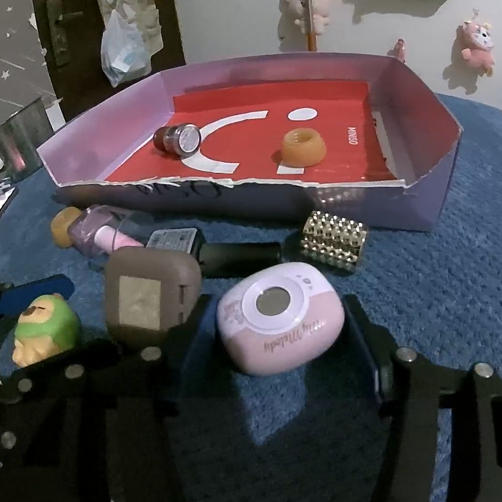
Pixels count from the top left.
Measured side to side, is the pink case @ x=280, y=324 larger than 2 centimeters? True or false? Answer: true
Tell me which of the pink case @ x=280, y=324 and the studded cap is more distant from the lens. Answer: the studded cap
what is distance of the brown case @ x=150, y=296 to the camera
Measure in centimeters. A rough figure will do. Answer: 10 centimeters
